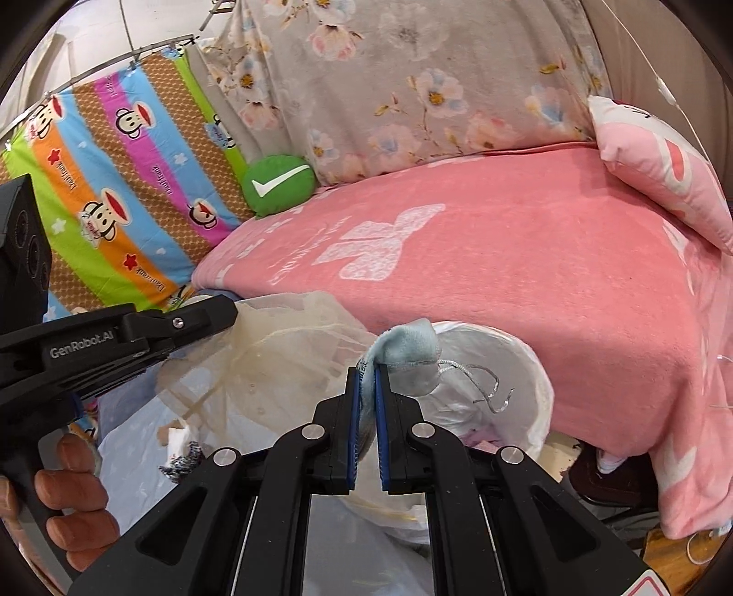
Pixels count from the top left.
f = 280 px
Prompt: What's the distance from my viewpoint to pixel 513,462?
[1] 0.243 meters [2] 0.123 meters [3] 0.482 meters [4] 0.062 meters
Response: 4

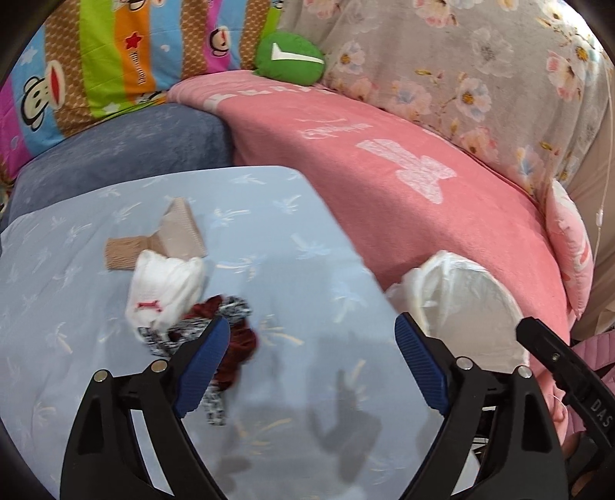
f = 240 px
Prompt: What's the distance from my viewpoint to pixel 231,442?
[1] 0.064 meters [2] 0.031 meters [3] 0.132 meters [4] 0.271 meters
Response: 3

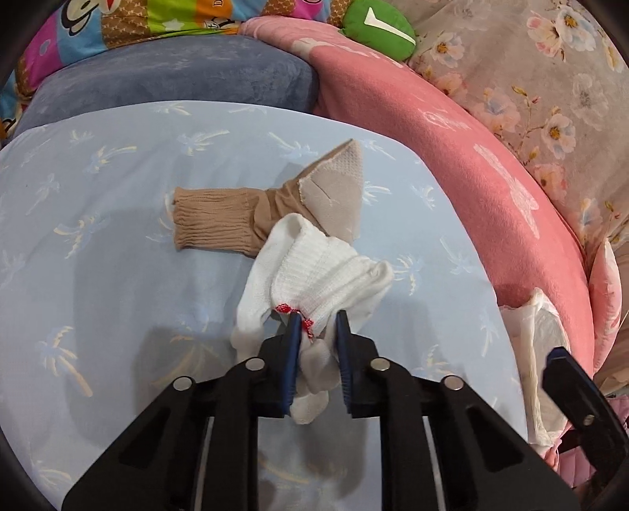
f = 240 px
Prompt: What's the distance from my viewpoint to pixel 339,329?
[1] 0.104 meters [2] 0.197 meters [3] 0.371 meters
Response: 1

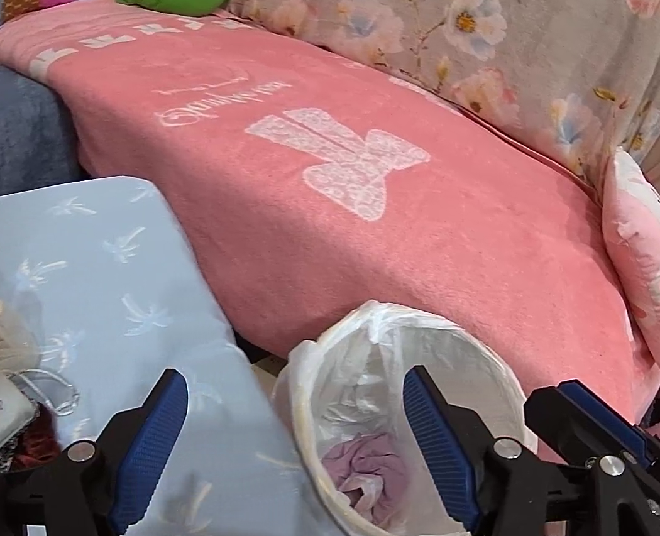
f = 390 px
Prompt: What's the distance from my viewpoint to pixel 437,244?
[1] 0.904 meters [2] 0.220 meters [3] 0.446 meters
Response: 3

